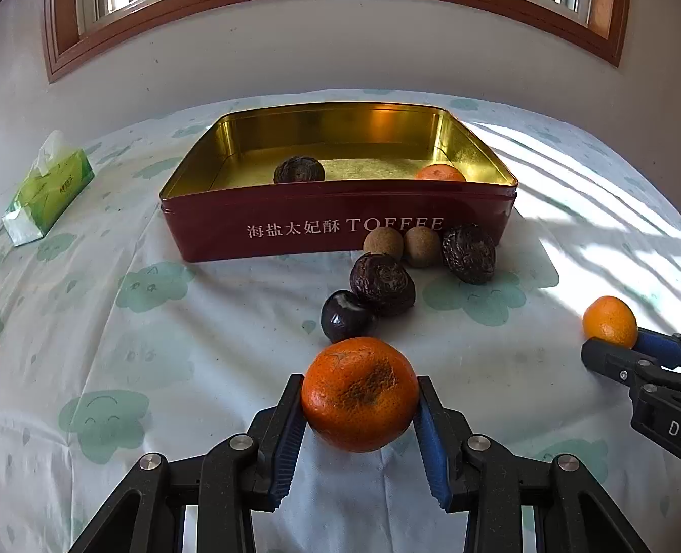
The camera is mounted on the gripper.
Prompt: What's the range from the camera to the spot at (128, 303)?
Options: 0.11 metres | 0.17 metres
Response: 0.17 metres

Prompt: i need the depth for the spot at (182, 102)
Options: 2.17 metres | 0.30 metres | 0.58 metres | 1.12 metres
Response: 0.58 metres

Prompt: When you look at this picture and think about how far things are from the camera, which would you say is nearer, the spot at (334, 88) or the spot at (355, 164)?
Options: the spot at (334, 88) | the spot at (355, 164)
Response: the spot at (355, 164)

Prompt: Which one's nearer, the spot at (384, 146) or the spot at (342, 305)?
Options: the spot at (342, 305) | the spot at (384, 146)
Response: the spot at (342, 305)

